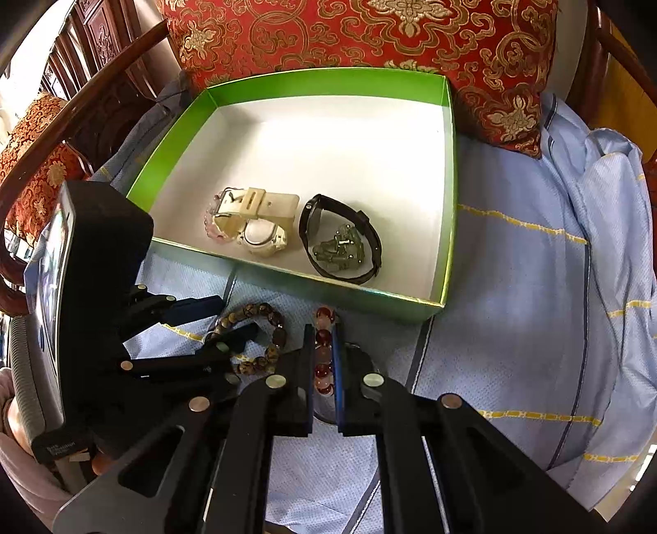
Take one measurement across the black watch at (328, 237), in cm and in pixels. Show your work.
Physical size ≈ 6.5 cm
Edge pixels: (298, 225), (381, 259)
Size in the image = √((381 - 298)² + (259 - 225)²) = 90 px
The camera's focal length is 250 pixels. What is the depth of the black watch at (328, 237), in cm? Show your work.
Distance from the camera = focal length · physical size / size in the image = 250 · 6.5 / 90 = 18.1 cm
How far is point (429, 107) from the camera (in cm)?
19.8
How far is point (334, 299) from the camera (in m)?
0.158
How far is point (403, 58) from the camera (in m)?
0.156
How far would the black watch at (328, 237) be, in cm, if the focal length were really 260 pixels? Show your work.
Distance from the camera = focal length · physical size / size in the image = 260 · 6.5 / 90 = 18.8 cm
